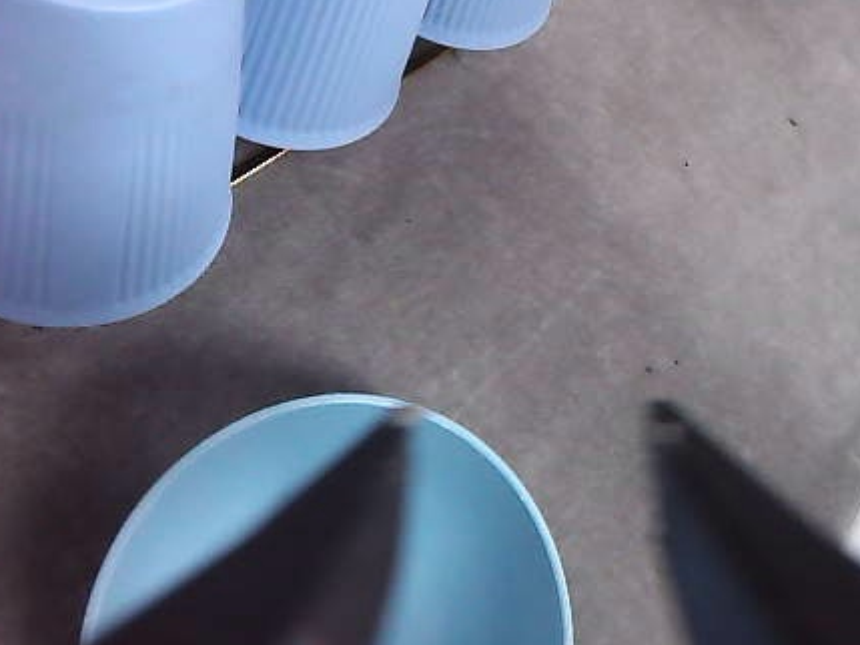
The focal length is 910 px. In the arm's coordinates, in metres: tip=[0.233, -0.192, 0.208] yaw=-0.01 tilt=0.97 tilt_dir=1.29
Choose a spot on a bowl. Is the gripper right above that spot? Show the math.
Bowl: at (480, 595)
Spot straight below the gripper: (312, 633)
Offset right in the image: about 0.041 m
Offset up in the image: about 0.007 m
Image right, in the arm's axes = (cos(yaw), sin(yaw)) = (cos(-0.01), sin(-0.01)) = (1.000, -0.010)
Image up, in the arm's axes = (-sin(yaw), cos(yaw)) = (0.010, 1.000)
Move = offset right * image right + offset up * image up = 0.041 * (1.000, -0.010) + 0.007 * (0.010, 1.000) = (0.041, 0.007) m
Goal = tip + move = (0.233, -0.192) + (0.041, 0.007) = (0.274, -0.185) m
Distance to move = sqrt(0.041^2 + 0.007^2) = 0.042 m
Lined up (within 0.02 m)? 0.042 >= 0.02, so no
